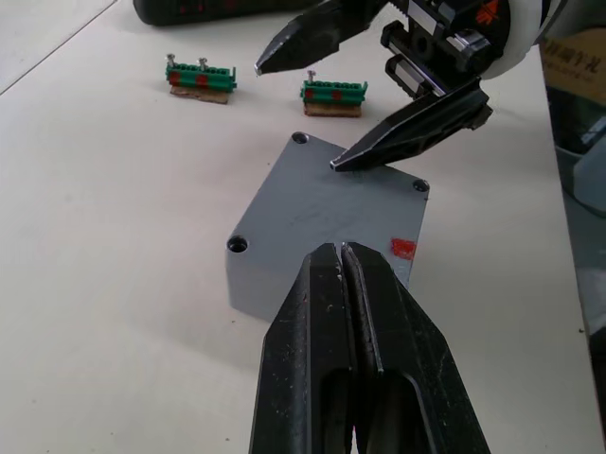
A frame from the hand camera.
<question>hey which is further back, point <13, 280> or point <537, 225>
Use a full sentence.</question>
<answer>Depth comparison of point <13, 280> and point <537, 225>: the farther is point <537, 225>.</answer>
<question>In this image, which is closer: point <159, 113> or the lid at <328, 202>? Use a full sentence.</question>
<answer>Weighing point <159, 113> against the lid at <328, 202> for camera distance, the nearer is the lid at <328, 202>.</answer>
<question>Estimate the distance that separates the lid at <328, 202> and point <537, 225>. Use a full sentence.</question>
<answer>The segment joining the lid at <328, 202> and point <537, 225> has a length of 17.3 cm.</answer>
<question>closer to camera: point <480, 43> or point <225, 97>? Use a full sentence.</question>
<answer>In the depth comparison of point <480, 43> and point <225, 97>, the closer one is point <480, 43>.</answer>
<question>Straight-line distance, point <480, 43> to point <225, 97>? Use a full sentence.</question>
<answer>A string stretched from point <480, 43> to point <225, 97> would measure 17.6 cm.</answer>
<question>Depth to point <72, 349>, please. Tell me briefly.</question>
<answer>The depth of point <72, 349> is 16.4 cm.</answer>
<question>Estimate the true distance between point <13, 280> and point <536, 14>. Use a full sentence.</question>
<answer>Measured point to point, point <13, 280> and point <536, 14> are 25.9 cm apart.</answer>
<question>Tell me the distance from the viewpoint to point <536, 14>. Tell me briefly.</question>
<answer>From the lens, point <536, 14> is about 14.6 cm away.</answer>
